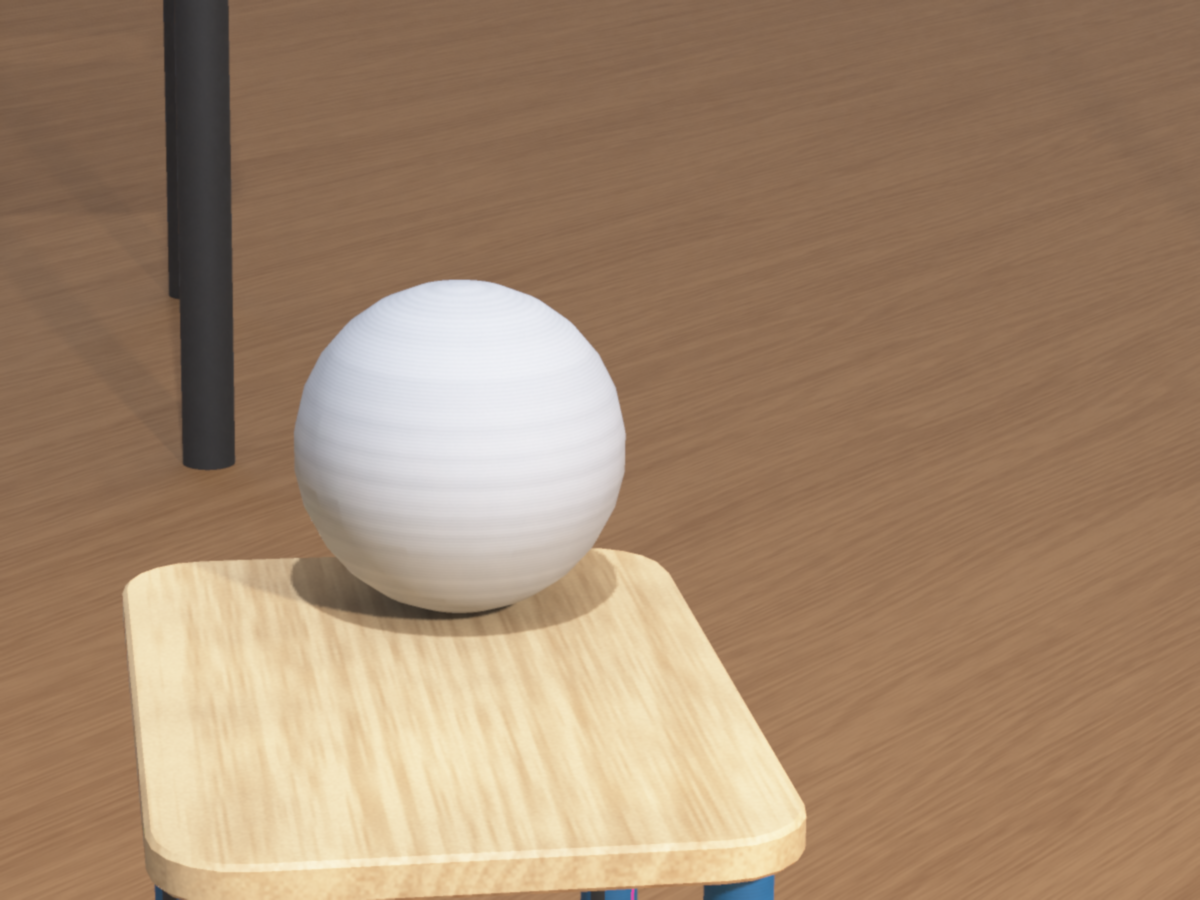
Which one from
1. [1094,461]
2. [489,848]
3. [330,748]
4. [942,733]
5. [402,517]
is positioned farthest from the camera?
[1094,461]

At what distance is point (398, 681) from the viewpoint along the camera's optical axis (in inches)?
25.23

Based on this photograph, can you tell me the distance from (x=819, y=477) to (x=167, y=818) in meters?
1.229

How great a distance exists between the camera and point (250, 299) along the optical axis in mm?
2146

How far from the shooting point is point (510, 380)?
0.647m

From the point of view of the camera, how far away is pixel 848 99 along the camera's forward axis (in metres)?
2.867

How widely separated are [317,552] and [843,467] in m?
0.314

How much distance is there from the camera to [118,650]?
4.950 feet

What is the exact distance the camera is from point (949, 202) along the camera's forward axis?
2468mm

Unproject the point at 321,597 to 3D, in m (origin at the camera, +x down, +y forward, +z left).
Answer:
(0.030, 0.687, 0.057)

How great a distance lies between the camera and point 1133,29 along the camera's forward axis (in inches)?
128.20

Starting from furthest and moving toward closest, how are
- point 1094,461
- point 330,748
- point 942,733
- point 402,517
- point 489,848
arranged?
1. point 1094,461
2. point 942,733
3. point 402,517
4. point 330,748
5. point 489,848

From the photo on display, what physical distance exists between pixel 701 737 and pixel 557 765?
0.099 feet

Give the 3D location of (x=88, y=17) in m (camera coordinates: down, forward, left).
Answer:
(-0.415, 3.221, 0.491)

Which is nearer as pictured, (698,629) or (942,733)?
(698,629)

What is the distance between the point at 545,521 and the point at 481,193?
6.012 ft

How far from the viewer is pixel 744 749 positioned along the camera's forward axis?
610mm

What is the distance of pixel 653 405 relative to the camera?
1.919 meters

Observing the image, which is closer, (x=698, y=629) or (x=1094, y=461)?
(x=698, y=629)

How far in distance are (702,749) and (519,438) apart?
75 millimetres

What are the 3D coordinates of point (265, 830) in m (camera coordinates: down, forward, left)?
(0.065, 0.570, 0.057)

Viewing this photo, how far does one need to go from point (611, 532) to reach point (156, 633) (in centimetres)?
102.8
